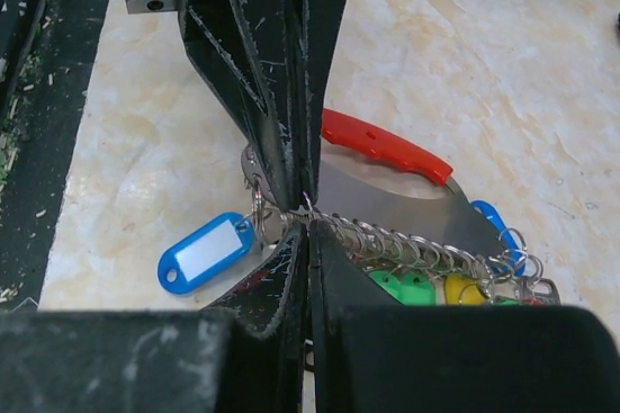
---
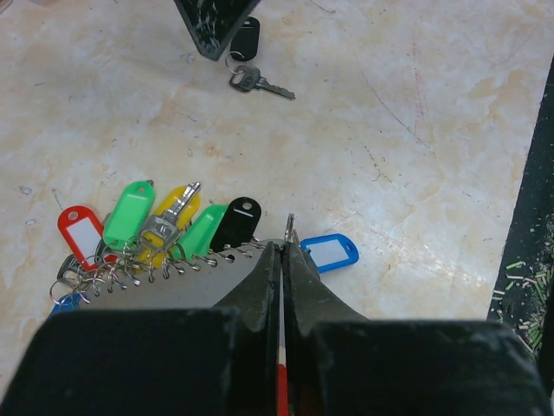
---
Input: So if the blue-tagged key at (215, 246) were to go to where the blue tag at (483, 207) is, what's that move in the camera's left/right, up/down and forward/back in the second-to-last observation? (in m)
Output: right: 0.140 meters; up: 0.012 meters; forward: 0.061 meters
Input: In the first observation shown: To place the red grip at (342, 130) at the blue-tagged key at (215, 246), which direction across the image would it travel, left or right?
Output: left
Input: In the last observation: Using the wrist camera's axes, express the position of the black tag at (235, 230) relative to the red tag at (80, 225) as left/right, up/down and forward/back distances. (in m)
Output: right: 0.102 meters; down: 0.002 meters; back: 0.006 meters
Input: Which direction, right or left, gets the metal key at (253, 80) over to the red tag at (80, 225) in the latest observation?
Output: left
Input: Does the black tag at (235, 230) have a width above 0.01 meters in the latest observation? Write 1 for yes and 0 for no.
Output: 1
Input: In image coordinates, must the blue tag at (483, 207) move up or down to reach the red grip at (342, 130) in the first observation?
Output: up
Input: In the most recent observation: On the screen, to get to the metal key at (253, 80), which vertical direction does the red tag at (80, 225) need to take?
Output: up
